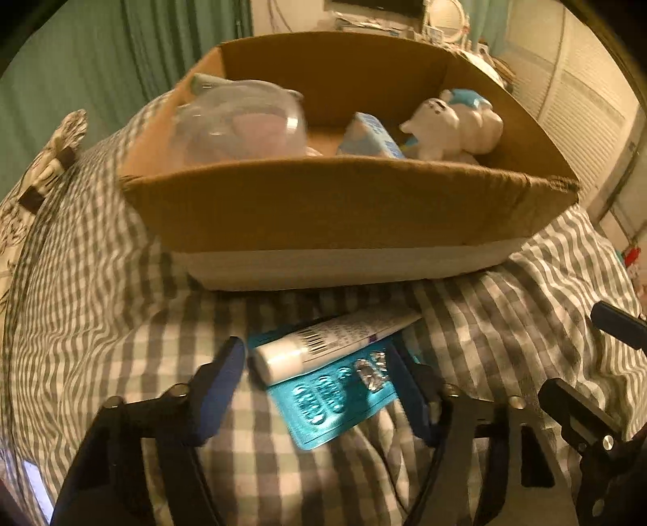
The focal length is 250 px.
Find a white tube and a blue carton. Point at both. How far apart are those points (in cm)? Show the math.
White tube: at (335, 344), depth ≈ 11.6 cm
Blue carton: at (370, 137), depth ≈ 14.1 cm
Gap in the image plane ≈ 12.6 cm
Depth gap = 14.1 - 11.6 = 2.5 cm
Distance = sqrt(gap in the image plane^2 + depth gap^2) = sqrt(12.6^2 + 2.5^2) = 12.8 cm
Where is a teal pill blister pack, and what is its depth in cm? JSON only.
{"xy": [344, 397], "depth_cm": 11.6}
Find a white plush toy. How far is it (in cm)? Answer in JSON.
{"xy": [449, 125], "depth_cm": 11.3}
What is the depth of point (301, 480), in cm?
8.0
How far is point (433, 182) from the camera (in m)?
0.063
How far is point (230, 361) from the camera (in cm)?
9.2
